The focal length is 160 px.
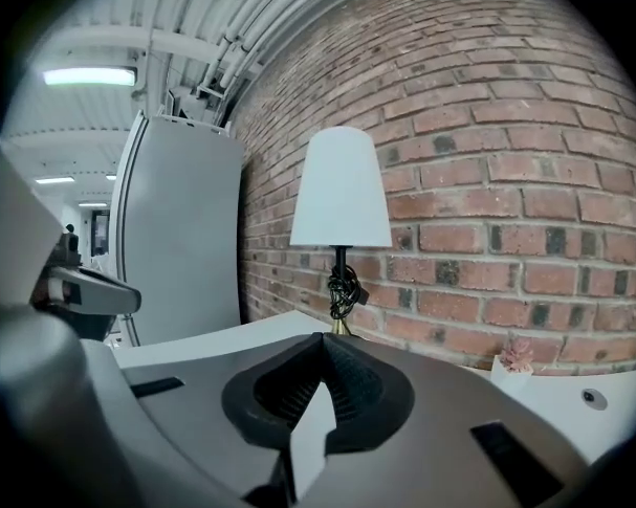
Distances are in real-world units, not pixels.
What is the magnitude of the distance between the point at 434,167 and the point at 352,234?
22.5cm

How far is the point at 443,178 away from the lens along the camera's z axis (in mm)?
220

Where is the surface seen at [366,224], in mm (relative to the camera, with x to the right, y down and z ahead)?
(58, -36, 185)

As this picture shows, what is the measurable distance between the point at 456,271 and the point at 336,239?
218 mm

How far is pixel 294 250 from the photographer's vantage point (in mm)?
511

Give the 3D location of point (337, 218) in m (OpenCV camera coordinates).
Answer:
(0.024, -0.043, 0.188)

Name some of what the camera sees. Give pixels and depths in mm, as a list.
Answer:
- lamp (341, 190): 187 mm

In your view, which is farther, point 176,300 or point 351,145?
point 176,300

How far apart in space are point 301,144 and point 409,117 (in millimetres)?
359

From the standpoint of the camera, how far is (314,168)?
0.673ft

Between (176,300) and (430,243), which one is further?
(176,300)

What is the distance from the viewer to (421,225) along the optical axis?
25.5cm

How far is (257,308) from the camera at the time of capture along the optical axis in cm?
73.8

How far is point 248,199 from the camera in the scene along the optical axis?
787mm

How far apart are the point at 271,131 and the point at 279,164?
0.826 feet

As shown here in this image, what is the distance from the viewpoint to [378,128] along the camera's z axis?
0.295 m

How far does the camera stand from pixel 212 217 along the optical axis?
2.073 feet

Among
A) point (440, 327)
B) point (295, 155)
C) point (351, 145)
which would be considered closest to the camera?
point (351, 145)
